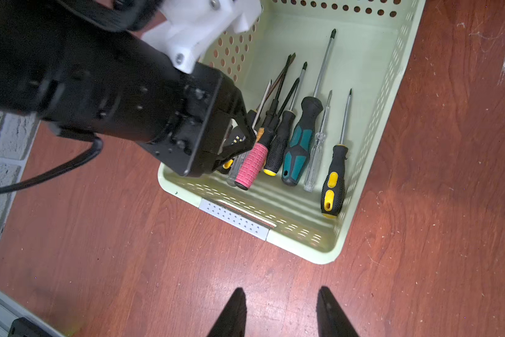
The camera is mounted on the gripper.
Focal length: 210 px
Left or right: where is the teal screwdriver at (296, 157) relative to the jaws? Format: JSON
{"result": "right"}
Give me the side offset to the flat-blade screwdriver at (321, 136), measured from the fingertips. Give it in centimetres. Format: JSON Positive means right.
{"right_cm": 5.2}
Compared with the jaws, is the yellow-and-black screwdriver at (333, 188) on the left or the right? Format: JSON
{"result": "right"}
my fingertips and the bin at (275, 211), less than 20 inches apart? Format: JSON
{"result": true}
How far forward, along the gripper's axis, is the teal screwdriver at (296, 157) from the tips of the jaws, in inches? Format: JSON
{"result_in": 6.9}
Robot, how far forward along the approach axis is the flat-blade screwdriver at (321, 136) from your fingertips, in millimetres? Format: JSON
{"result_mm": 203}
